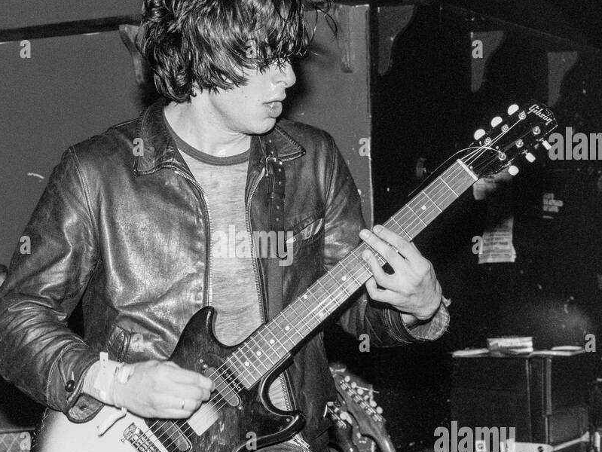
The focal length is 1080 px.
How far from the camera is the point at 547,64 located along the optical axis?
4.89m

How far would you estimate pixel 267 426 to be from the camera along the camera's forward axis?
229cm

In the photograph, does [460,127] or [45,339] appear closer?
[45,339]

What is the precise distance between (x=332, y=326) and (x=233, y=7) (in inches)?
75.0

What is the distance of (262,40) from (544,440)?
2074mm

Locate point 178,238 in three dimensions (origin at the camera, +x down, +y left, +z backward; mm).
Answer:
(28, 273, -2398)

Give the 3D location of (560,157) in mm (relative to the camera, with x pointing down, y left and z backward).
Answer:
(-300, -1136, -4788)

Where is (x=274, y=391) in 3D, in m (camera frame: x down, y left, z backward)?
(0.36, 0.06, -2.36)

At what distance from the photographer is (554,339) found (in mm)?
4731

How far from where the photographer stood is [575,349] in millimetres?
4178

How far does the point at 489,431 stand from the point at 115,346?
2.00 m

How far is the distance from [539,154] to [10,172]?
226 centimetres

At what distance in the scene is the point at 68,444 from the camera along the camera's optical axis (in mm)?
2329

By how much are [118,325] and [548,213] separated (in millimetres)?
2801

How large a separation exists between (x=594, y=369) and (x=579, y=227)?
0.88 meters

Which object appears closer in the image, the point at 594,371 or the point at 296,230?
the point at 296,230

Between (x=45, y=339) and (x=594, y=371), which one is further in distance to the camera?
(x=594, y=371)

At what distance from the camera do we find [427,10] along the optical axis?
408 cm

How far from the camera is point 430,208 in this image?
2.46 meters

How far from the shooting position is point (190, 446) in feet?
7.54

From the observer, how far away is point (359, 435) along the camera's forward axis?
3960 mm
